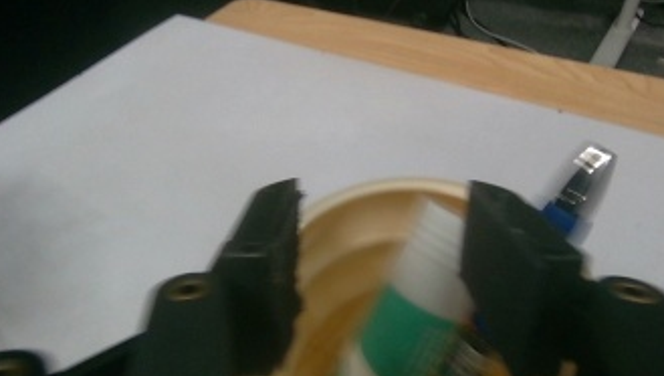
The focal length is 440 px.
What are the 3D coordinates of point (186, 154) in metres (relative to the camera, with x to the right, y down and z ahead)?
(-0.104, -0.024, 0.316)

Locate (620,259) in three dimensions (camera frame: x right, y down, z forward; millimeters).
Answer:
(143, 36, 214)

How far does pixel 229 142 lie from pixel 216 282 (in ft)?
0.851

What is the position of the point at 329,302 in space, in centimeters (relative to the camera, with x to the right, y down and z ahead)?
(-0.1, 4.1, 15.7)

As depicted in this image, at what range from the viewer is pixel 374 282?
15.9cm

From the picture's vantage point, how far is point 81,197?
0.299 m

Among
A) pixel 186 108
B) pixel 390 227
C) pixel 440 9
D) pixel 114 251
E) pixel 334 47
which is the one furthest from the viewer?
pixel 440 9

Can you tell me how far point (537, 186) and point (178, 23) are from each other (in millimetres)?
390

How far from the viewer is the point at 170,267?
0.249 m

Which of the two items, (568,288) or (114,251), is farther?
(114,251)

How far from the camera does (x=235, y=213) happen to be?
0.889 ft

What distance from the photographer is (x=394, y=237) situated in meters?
0.148

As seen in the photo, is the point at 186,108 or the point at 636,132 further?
the point at 186,108

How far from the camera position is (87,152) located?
33.2 centimetres

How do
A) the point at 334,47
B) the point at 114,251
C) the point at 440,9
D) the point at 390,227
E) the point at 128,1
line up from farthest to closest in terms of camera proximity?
1. the point at 440,9
2. the point at 128,1
3. the point at 334,47
4. the point at 114,251
5. the point at 390,227

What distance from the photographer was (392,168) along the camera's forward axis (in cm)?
27.9

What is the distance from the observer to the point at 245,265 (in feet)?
0.236

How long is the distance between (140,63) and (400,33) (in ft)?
0.821

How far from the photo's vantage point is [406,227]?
0.144 metres

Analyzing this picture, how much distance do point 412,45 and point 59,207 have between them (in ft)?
1.049

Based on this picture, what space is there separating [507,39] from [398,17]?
38.7cm

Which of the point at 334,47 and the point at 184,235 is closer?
the point at 184,235

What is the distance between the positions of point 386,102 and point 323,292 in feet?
0.666
